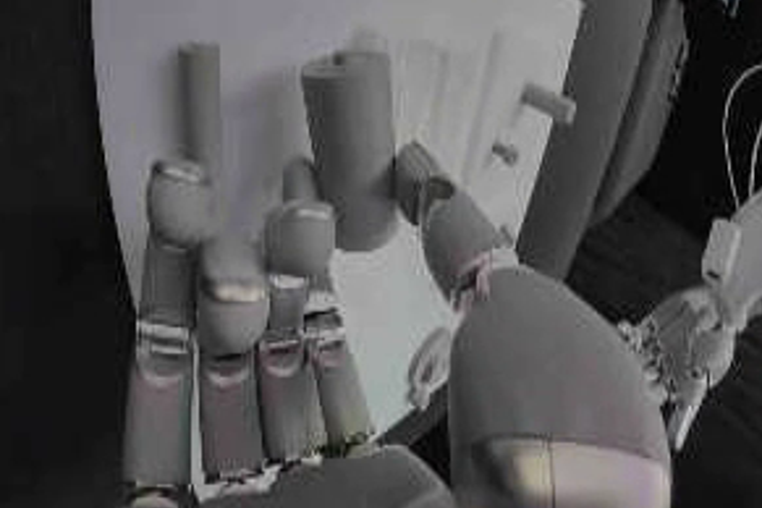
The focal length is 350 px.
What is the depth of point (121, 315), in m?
0.132
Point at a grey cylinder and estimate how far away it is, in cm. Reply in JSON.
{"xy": [346, 92], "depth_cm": 11.9}
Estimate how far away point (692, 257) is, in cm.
205.6
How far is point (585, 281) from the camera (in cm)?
165.1
